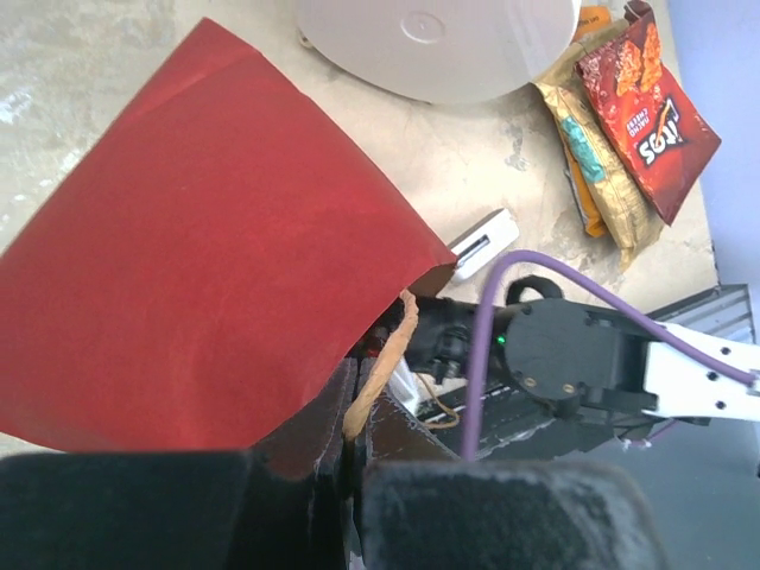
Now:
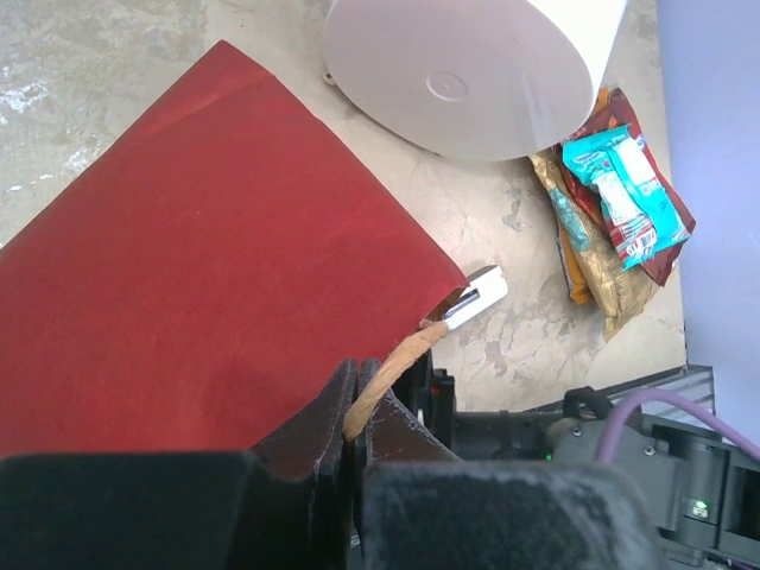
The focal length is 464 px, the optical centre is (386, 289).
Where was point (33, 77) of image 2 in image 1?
[15, 86]
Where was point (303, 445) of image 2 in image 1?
on the gripper
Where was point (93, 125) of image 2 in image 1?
[81, 125]
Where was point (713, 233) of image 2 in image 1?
[736, 145]
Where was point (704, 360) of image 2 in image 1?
[738, 278]
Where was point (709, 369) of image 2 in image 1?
[744, 287]
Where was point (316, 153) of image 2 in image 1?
[294, 116]
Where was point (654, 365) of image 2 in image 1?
[684, 289]
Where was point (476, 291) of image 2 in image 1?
[486, 237]
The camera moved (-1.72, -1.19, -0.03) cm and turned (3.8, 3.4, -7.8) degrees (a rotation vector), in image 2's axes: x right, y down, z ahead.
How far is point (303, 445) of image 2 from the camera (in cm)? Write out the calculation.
Match in image 1: it moves with the camera, so can't triangulate
Depth ≈ 7.9 cm
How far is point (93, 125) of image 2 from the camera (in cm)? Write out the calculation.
Match in image 1: (81, 125)
Lens distortion: small
Without the rotation = (81, 125) rotated by (-3.8, -3.4, 7.8) degrees = (72, 111)
Disparity in x = 72 − 93 = -21 px
Pixels from centre = 72 − 386 = -314 px
Depth = (focal length × move right − pixels from centre × move ahead) / disparity = (464 × (-1.72) − (-314) × (-0.03)) / (-21) = (-798.08 − 9.42) / (-21) = -807.5 / (-21) = 38.5 cm
